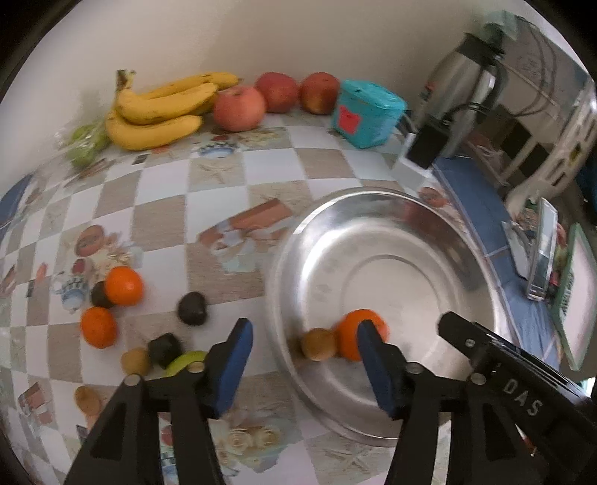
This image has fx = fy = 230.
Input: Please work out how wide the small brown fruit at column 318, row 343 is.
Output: 2.6 cm
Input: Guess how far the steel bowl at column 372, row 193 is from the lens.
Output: 21.0 cm
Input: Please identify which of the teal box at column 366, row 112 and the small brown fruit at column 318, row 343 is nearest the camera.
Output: the small brown fruit
